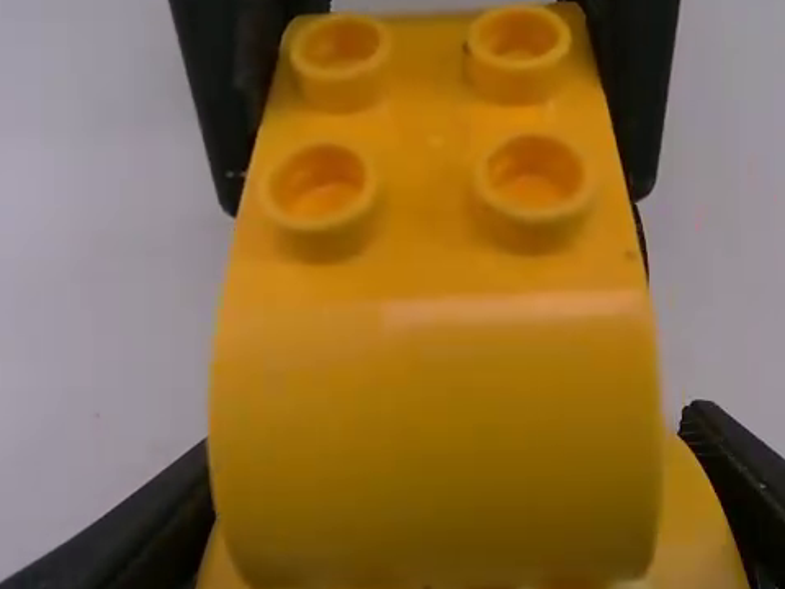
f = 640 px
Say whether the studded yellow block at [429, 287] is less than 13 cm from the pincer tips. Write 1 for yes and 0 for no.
1

